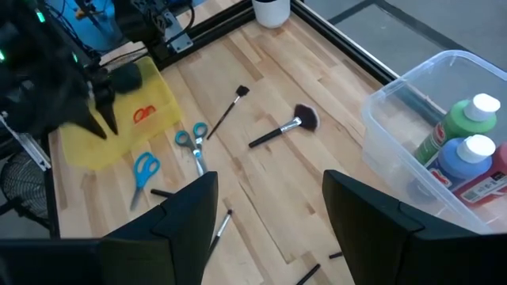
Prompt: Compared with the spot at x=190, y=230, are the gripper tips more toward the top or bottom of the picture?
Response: Top

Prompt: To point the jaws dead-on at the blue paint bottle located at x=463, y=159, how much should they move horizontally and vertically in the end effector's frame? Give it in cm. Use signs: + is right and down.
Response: +23.5, +6.8

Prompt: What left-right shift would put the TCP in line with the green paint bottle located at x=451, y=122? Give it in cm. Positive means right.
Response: +25.5

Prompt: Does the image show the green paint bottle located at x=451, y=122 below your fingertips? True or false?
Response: False

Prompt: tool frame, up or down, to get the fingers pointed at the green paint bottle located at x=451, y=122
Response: down

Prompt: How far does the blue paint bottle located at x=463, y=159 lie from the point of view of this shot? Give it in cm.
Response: 29.6

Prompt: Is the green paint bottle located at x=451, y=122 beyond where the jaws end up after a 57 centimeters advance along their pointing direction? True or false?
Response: False

